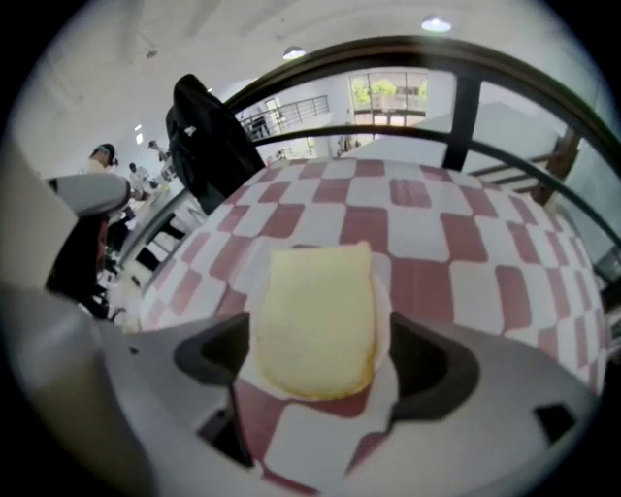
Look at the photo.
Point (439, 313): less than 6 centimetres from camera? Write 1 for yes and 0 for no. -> 0
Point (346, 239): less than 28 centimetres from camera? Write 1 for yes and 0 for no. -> 1
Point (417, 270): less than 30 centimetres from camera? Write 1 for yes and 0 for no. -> 1
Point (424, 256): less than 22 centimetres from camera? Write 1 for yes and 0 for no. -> 1
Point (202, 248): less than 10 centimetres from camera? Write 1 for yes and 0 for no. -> 0
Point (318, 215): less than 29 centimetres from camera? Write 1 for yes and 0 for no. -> 1
